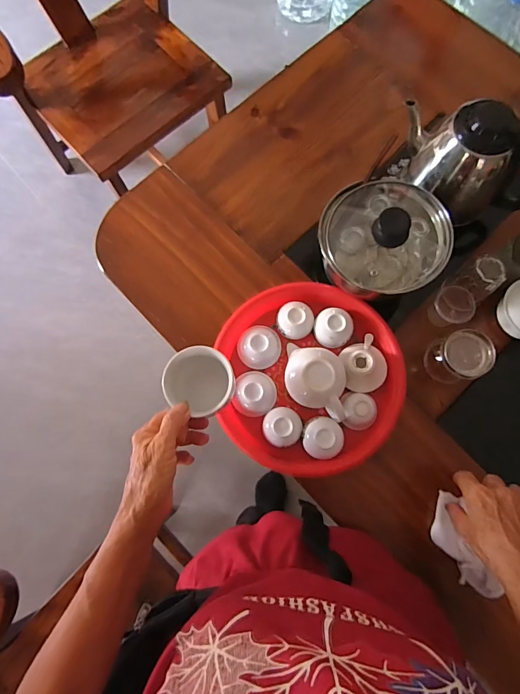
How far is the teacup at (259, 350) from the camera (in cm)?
53.9
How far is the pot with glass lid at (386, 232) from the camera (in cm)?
50.7
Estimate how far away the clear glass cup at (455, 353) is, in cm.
50.8
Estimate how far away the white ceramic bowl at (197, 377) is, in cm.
44.0
